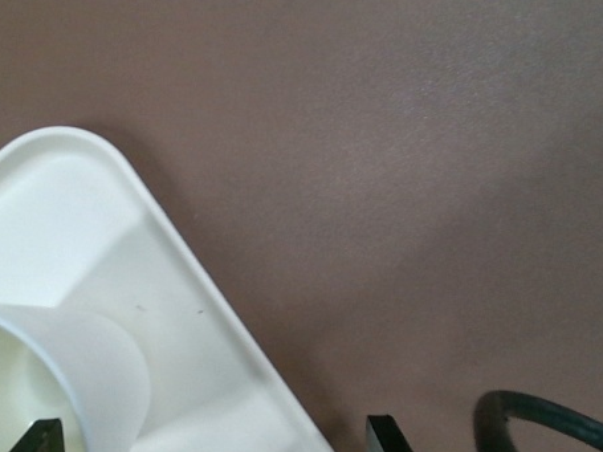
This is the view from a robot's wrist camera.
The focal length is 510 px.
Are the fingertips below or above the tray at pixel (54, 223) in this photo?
below
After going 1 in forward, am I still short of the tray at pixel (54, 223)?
yes
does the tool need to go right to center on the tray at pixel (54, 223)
no
